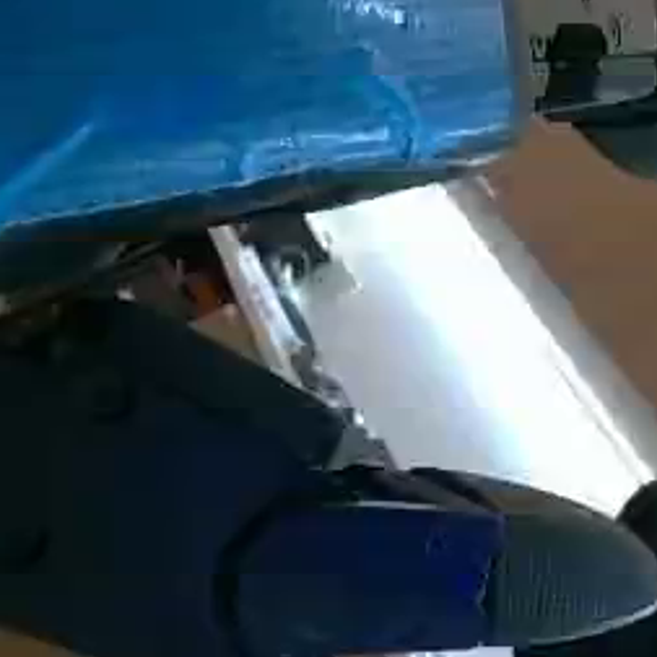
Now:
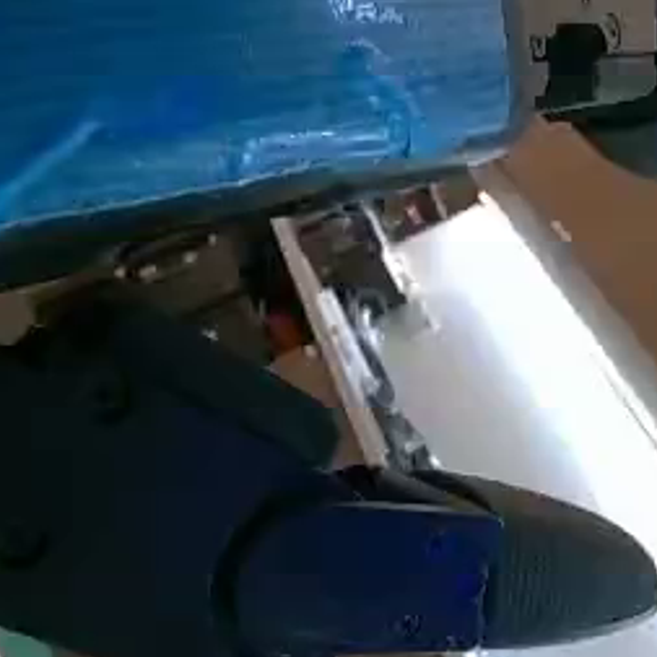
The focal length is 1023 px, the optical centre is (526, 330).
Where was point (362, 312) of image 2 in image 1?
[283, 270]
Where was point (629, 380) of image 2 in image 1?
[555, 336]
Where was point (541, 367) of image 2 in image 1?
[467, 324]
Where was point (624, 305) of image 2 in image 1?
[549, 261]
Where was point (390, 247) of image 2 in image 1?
hidden
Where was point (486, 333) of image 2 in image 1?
[411, 291]
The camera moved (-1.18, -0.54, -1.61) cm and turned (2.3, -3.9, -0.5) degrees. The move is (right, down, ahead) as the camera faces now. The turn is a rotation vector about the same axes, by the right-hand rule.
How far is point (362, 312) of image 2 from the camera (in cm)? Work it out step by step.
Same point in image 1: (283, 270)
Lens distortion: small
Corrected for the turn = (283, 270) rotated by (-2.3, 3.9, 0.5) degrees = (356, 310)
Disparity in x = 356 − 362 = -6 px, too small to triangulate
Depth ≈ 311.2 cm
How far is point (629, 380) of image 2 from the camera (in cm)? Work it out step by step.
Same point in image 1: (555, 336)
Lens distortion: small
Corrected for the turn = (555, 336) rotated by (-2.3, 3.9, 0.5) degrees = (625, 378)
Disparity in x = 625 − 629 = -4 px, too small to triangulate
Depth ≈ 259.3 cm
